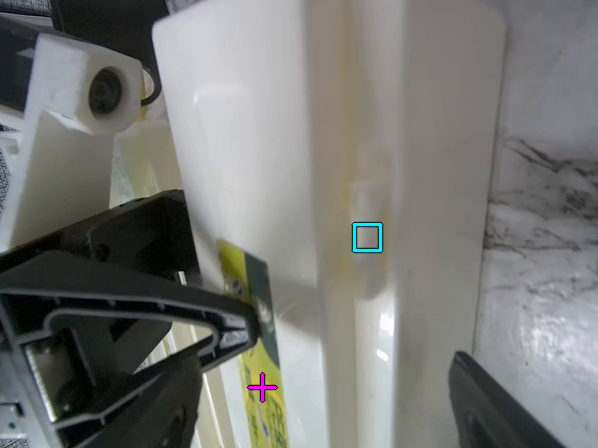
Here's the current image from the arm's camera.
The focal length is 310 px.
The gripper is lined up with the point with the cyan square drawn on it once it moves 0.4 inches to the right and 1.7 inches up.
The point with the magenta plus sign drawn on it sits 1.6 inches from the gripper's fingertips.
